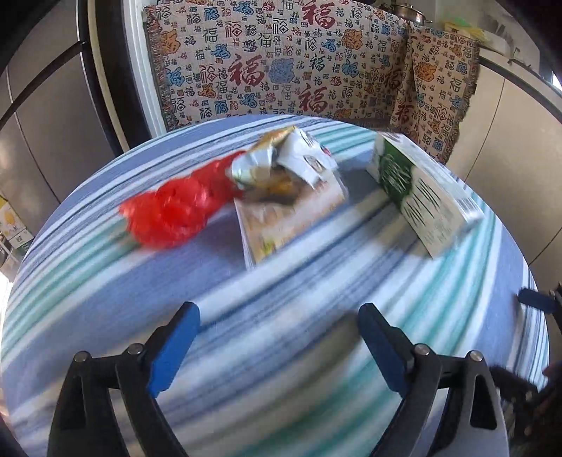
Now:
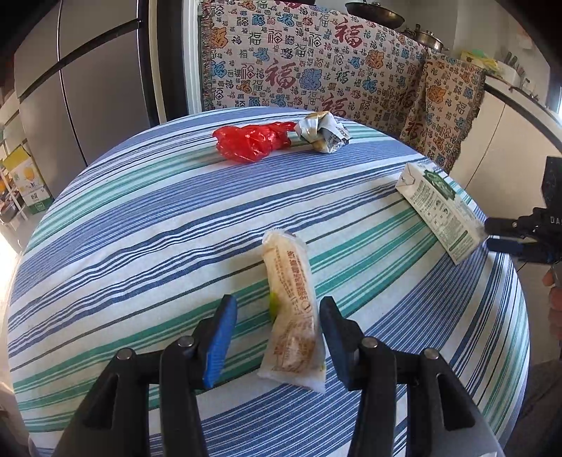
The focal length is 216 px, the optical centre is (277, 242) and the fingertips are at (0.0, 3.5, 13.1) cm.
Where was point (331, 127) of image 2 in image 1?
[294, 161]
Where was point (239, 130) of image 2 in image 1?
[152, 199]
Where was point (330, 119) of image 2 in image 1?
[295, 142]
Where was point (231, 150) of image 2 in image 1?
[145, 235]
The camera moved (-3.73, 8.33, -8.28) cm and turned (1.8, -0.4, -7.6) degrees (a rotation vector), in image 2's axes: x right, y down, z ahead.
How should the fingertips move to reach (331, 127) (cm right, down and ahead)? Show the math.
In image 1: (294, 161)
Lens distortion: too large to triangulate
Estimated depth ≈ 21.2 cm
Right of the camera ≈ 6.0 cm
Down from the camera ≈ -12.8 cm
From the fingertips = (right, down, depth) − fingertips = (6.0, -12.8, 21.2) − (0.0, 3.5, 13.1) = (6.0, -16.3, 8.1) cm
Would closing now pinch that exact spot? no
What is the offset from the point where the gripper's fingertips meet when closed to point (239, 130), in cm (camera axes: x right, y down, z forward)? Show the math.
In image 1: (152, 199)
Lens distortion: too large to triangulate
Estimated depth ≈ 20.2 cm
Right of the camera ≈ -4.0 cm
Down from the camera ≈ -11.7 cm
From the fingertips = (right, down, depth) − fingertips = (-4.0, -11.7, 20.2) − (0.0, 3.5, 13.1) = (-4.0, -15.2, 7.1) cm
Would closing now pinch that exact spot? no
